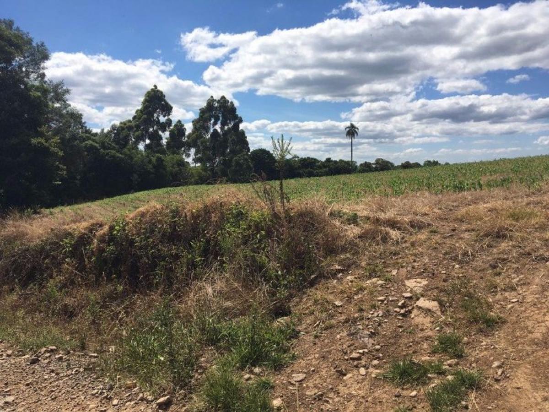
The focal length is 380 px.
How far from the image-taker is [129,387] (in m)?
4.30

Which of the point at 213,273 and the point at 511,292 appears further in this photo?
the point at 213,273

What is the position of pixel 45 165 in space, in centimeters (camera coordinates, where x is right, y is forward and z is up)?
(-1286, 2116, 225)

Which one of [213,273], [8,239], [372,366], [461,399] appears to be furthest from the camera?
[8,239]

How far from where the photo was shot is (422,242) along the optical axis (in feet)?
19.5

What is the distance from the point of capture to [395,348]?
401 cm

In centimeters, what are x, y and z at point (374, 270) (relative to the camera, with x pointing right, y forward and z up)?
(148, 562, -96)

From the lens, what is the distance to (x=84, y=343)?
568cm

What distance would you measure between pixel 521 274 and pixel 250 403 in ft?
11.5

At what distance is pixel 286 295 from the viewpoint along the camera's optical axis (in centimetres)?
571

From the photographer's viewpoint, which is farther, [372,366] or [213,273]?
[213,273]

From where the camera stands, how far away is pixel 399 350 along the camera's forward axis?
13.0ft

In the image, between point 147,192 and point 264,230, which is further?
point 147,192

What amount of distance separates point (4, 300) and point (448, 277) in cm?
834

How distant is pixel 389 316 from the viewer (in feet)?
15.0

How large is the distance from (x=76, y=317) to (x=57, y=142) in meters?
22.4

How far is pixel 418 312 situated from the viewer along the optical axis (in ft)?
14.6

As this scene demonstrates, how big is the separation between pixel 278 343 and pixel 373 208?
3748mm

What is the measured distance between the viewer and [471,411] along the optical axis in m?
2.95

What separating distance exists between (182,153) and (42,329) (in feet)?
184

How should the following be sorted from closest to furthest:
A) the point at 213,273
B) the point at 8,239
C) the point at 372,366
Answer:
the point at 372,366, the point at 213,273, the point at 8,239

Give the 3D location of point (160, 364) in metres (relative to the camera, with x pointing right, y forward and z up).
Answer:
(-1.35, 4.47, -1.87)

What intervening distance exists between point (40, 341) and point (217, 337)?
2.89 metres
